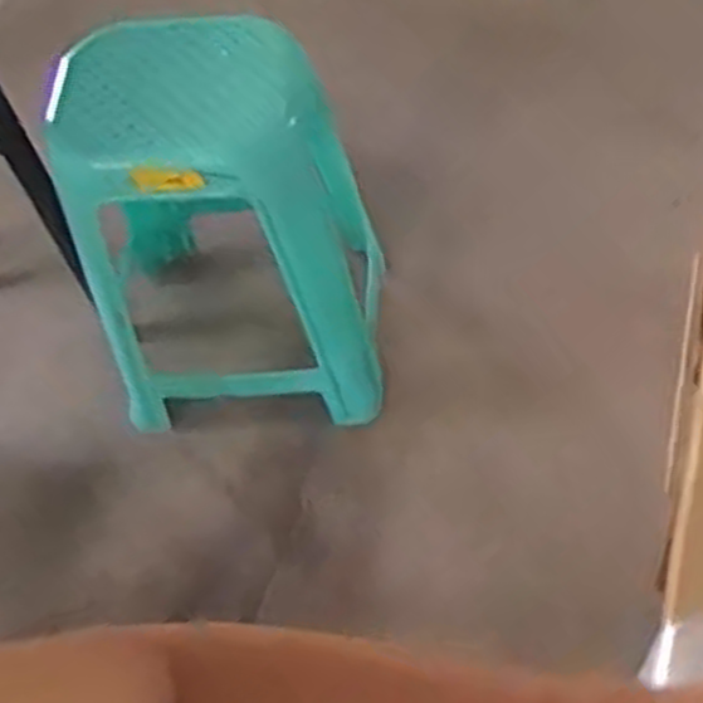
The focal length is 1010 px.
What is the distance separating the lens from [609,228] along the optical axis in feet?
6.96

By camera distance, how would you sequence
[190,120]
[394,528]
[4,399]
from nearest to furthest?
[190,120], [394,528], [4,399]

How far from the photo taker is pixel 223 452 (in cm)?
187.7

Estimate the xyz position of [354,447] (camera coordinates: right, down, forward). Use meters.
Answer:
(0.006, 0.170, 1.799)

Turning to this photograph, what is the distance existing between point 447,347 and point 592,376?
309mm

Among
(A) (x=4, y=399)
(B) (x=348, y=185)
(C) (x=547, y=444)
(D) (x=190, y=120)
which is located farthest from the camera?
(A) (x=4, y=399)

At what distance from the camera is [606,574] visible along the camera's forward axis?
73.35 inches

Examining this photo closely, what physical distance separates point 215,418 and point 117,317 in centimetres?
29.0

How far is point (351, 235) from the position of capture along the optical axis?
5.449 ft

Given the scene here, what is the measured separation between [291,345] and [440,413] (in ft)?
1.12

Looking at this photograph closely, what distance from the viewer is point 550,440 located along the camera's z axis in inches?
77.89

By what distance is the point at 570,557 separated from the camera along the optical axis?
1890 millimetres

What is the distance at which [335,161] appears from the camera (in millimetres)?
1513

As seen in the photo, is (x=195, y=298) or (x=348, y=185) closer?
(x=348, y=185)

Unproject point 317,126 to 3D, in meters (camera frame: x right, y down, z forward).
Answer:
(-0.049, -0.329, 1.470)

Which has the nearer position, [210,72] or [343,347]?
[210,72]

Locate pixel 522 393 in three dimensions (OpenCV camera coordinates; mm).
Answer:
(348, 85, 2027)

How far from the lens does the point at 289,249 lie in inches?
60.44

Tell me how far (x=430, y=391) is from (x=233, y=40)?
0.92 meters

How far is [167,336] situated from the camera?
6.830ft

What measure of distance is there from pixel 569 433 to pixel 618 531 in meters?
0.21

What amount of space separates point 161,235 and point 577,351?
0.84 m

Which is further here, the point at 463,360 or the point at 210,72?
the point at 463,360
